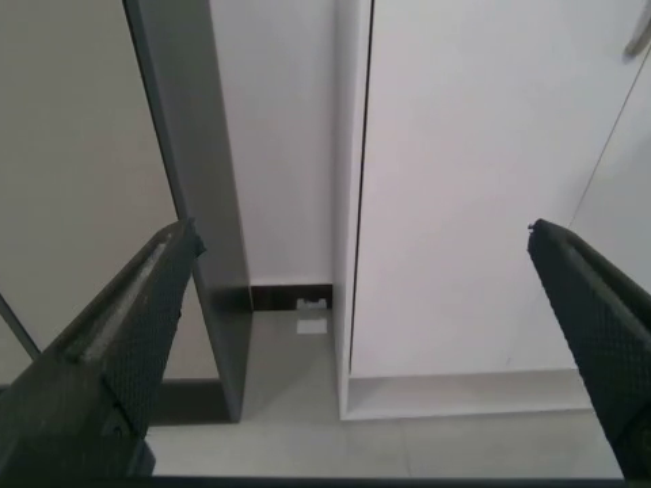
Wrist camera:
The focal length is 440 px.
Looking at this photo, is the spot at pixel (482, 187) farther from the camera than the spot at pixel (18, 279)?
no

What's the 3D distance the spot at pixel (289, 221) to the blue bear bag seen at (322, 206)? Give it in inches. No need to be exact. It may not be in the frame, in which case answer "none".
none

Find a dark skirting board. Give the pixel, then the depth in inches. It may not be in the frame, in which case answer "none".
(292, 294), 35 inches

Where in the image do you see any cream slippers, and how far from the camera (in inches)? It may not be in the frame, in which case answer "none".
none

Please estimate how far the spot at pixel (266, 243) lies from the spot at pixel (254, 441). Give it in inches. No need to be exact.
14 inches

